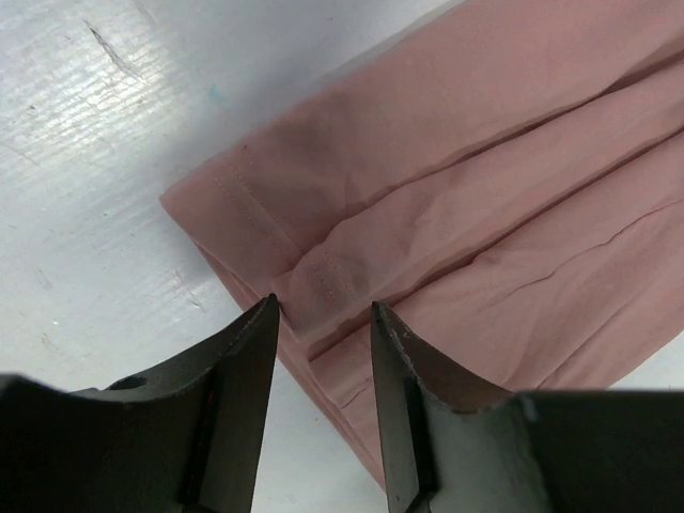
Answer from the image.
<question>Distance of pixel 561,224 from the lens?</question>
<answer>19.8 cm</answer>
<question>Please compare pixel 369,249 and pixel 289,356 and say which is nearer to the camera.</question>
<answer>pixel 369,249</answer>
<question>Estimate the camera's range to pixel 562,369.</question>
<answer>23.3 cm</answer>
<question>Where along the depth axis is pixel 422,175, counting from the camera?</question>
<answer>16.9 cm</answer>
